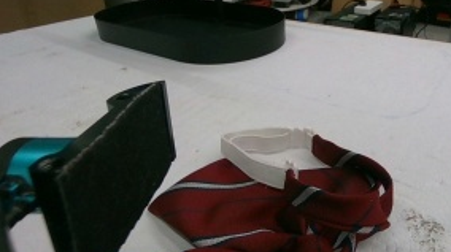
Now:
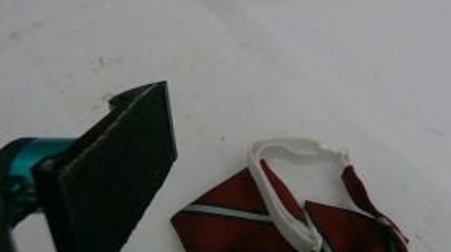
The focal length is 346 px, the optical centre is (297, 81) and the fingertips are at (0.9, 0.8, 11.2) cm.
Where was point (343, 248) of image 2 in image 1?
[322, 186]
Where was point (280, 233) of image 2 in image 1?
[259, 186]
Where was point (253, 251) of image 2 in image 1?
[234, 201]
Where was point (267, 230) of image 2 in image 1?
[246, 189]
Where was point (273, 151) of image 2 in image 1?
[246, 143]
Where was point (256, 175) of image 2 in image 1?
[231, 153]
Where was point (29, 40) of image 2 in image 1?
[8, 121]
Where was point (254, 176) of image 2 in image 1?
[230, 157]
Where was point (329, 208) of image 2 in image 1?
[304, 170]
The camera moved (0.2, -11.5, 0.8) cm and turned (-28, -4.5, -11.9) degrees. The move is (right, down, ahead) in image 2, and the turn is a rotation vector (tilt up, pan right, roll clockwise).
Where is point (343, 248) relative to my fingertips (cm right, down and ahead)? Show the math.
Match in image 1: (322, 186)
Lens distortion: small
With the camera's turn undone = (322, 186) rotated by (28, 4.5, 11.9) degrees = (345, 20)
Shift in y = 20 - 248 = -228 px
Pixels from centre = 20 - 81 = -61 px
Depth = (focal length * move down - pixels from centre * move ahead) / shift = (346 * (-11.5) - (-61) * 0.8) / (-228) = (-3979 - (-48.8)) / (-228) = -3930.2 / (-228) = 17.2 cm
Right of the camera = (x - centre x) * depth / focal length = (343 - 297) * 17.2 / 346 = 2.3 cm
Down from the camera = (y - centre y) * depth / focal length = (248 - 81) * 17.2 / 346 = 8.3 cm
Offset = (right, down, depth) - fingertips = (2.3, 8.3, 17.2) - (0.9, 0.8, 11.2) = (1.4, 7.5, 6.0) cm
Would the fingertips close on that exact spot? no
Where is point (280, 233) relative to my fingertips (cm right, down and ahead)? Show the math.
Match in image 1: (259, 186)
Lens distortion: small
With the camera's turn undone = (259, 186) rotated by (28, 4.5, 11.9) degrees = (284, 7)
Shift in y = 7 - 233 = -226 px
Pixels from centre = 7 - 81 = -74 px
Depth = (focal length * move down - pixels from centre * move ahead) / shift = (346 * (-11.5) - (-74) * 0.8) / (-226) = (-3979 - (-59.2)) / (-226) = -3919.8 / (-226) = 17.3 cm
Right of the camera = (x - centre x) * depth / focal length = (280 - 297) * 17.3 / 346 = -0.9 cm
Down from the camera = (y - centre y) * depth / focal length = (233 - 81) * 17.3 / 346 = 7.6 cm
Offset = (right, down, depth) - fingertips = (-0.9, 7.6, 17.3) - (0.9, 0.8, 11.2) = (-1.8, 6.8, 6.1) cm
Would the fingertips close on that exact spot? no
